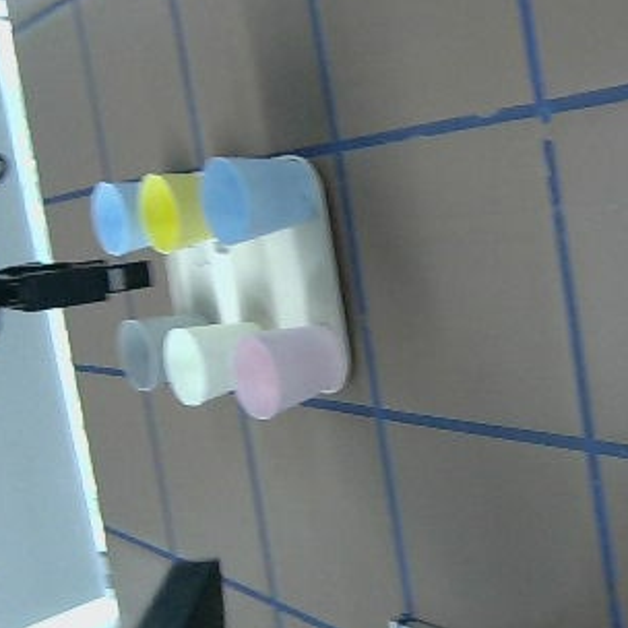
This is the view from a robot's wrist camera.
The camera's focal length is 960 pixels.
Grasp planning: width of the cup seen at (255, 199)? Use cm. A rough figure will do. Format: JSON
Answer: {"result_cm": 7}
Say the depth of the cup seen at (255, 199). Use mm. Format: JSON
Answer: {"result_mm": 813}
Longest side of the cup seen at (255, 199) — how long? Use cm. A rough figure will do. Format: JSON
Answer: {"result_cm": 10}
